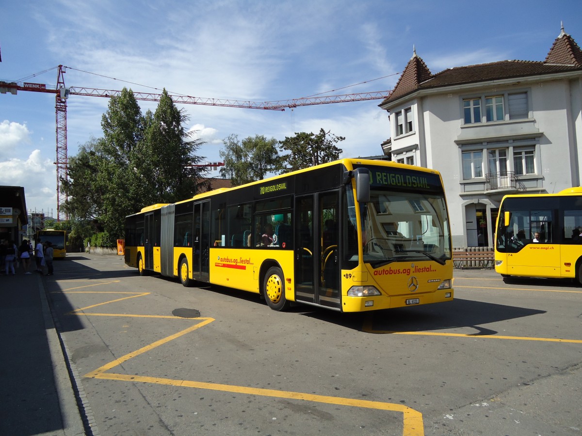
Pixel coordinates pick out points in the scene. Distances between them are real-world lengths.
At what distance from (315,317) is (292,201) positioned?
257cm

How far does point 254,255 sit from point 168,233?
7487 mm

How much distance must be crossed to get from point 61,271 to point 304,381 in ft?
82.4

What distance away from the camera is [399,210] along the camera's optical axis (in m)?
7.97

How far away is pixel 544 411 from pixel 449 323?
4.01m

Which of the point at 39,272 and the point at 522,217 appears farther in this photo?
the point at 39,272

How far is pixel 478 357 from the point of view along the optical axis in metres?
5.86

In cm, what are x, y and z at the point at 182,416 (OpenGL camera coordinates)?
(-109, -199, -421)

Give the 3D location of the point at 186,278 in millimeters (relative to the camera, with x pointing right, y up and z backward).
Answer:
(-3765, -2203, -15227)

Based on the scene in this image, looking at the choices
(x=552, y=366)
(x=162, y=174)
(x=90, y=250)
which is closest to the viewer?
(x=552, y=366)

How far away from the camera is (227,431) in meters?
3.84

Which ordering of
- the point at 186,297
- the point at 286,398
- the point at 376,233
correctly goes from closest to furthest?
the point at 286,398
the point at 376,233
the point at 186,297

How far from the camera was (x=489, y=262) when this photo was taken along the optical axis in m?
20.6

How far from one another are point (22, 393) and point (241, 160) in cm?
4810

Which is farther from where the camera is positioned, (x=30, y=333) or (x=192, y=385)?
(x=30, y=333)

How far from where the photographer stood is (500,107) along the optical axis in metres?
26.9

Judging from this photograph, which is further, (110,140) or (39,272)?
(110,140)

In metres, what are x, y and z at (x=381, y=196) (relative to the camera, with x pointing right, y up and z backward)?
(1.70, 0.40, -7.85)

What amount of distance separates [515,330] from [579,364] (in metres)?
1.91

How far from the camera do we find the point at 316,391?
4.78 m

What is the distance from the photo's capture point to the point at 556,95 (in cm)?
2586

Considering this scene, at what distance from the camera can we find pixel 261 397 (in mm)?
4641

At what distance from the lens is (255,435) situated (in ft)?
12.3
